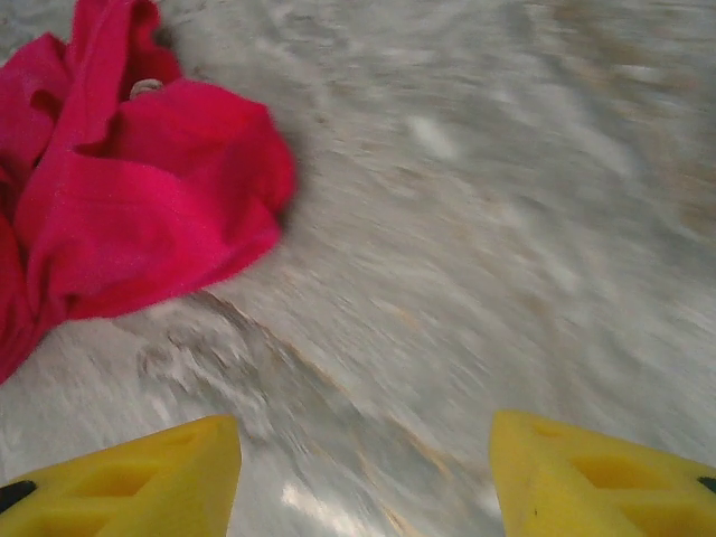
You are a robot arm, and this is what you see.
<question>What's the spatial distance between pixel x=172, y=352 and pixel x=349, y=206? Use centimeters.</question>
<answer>Around 14.1 centimeters.</answer>
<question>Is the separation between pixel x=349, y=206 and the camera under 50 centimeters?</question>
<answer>Yes.</answer>
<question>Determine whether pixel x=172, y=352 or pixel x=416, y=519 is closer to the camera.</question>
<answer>Pixel x=416, y=519.</answer>
